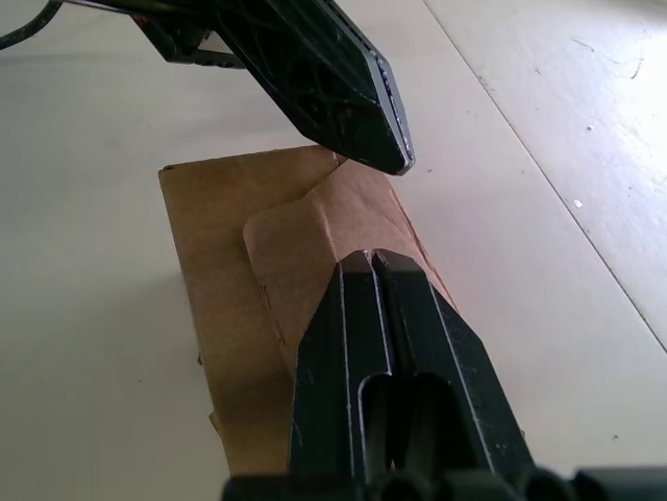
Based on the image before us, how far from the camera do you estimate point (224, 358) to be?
9.6 centimetres

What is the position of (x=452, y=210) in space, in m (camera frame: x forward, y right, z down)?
(0.201, 0.059, -0.019)

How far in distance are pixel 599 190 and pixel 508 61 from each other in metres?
0.109

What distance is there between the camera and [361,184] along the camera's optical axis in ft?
0.405

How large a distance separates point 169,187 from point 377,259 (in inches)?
2.40

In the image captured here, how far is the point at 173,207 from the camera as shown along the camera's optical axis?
4.38 inches

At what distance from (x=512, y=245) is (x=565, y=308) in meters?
0.037

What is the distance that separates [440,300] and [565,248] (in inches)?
6.28

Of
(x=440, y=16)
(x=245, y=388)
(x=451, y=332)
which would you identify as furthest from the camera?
(x=440, y=16)

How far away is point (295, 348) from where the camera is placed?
9.6 cm

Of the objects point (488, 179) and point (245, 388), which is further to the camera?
point (488, 179)

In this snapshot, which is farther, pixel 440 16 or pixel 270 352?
pixel 440 16

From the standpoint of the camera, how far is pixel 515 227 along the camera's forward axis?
20.4 centimetres

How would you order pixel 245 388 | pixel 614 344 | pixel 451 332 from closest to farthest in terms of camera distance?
pixel 451 332, pixel 245 388, pixel 614 344

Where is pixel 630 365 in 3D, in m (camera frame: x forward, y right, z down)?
(0.174, 0.129, 0.051)

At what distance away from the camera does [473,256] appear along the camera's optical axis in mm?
190

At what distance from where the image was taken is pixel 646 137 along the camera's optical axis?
0.254 metres

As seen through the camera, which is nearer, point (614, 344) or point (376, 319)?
point (376, 319)

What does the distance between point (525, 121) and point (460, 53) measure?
0.212 feet

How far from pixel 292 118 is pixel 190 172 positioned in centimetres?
3.3

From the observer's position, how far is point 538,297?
185mm

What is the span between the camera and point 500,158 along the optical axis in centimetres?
22.7

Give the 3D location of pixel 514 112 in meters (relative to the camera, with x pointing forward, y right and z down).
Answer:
(0.248, 0.111, -0.083)
